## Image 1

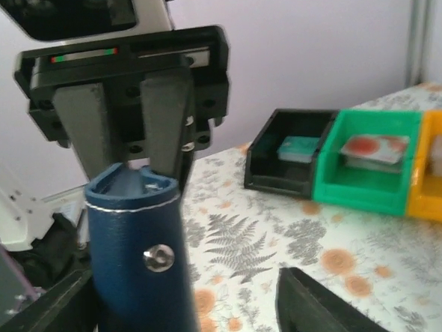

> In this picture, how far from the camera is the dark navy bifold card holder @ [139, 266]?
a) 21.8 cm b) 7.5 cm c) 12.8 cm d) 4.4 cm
b) 7.5 cm
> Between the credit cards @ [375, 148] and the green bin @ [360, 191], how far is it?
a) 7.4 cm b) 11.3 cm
b) 11.3 cm
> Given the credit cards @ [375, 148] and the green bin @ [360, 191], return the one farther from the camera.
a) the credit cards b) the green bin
a) the credit cards
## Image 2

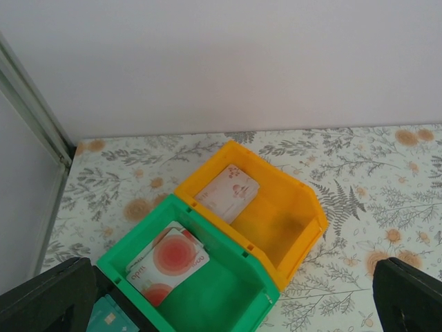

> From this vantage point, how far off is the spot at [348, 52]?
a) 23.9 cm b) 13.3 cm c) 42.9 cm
c) 42.9 cm
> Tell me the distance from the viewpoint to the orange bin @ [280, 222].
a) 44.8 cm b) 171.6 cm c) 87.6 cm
a) 44.8 cm
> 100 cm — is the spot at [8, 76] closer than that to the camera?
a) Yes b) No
a) Yes
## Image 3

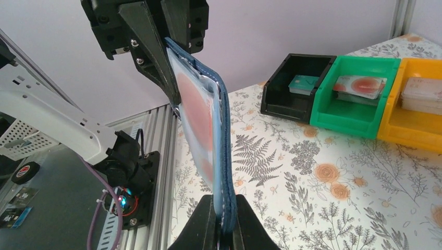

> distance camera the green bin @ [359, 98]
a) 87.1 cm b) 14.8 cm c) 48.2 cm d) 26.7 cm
c) 48.2 cm
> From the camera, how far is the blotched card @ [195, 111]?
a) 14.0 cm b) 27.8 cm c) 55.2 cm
a) 14.0 cm
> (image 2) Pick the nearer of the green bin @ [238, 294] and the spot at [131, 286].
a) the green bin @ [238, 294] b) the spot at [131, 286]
b) the spot at [131, 286]
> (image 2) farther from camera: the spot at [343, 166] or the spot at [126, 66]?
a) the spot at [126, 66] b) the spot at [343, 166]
b) the spot at [343, 166]
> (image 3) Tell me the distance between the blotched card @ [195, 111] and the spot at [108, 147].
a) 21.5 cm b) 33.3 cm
b) 33.3 cm
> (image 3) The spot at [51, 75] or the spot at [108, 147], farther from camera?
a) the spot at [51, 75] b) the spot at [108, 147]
a) the spot at [51, 75]
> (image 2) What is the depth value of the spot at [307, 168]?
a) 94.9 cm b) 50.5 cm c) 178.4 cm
b) 50.5 cm
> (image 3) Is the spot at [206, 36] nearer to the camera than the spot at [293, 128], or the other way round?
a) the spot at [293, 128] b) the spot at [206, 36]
a) the spot at [293, 128]
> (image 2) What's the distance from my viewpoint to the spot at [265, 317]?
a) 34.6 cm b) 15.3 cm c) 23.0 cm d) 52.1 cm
a) 34.6 cm
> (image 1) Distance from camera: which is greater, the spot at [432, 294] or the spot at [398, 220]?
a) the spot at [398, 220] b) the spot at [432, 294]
a) the spot at [398, 220]
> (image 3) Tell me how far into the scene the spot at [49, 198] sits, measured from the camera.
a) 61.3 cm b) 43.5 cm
a) 61.3 cm
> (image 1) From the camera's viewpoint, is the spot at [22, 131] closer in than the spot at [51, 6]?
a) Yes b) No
b) No
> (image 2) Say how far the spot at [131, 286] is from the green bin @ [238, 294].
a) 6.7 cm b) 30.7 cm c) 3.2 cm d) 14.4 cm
d) 14.4 cm
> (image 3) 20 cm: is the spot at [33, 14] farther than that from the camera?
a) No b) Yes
b) Yes
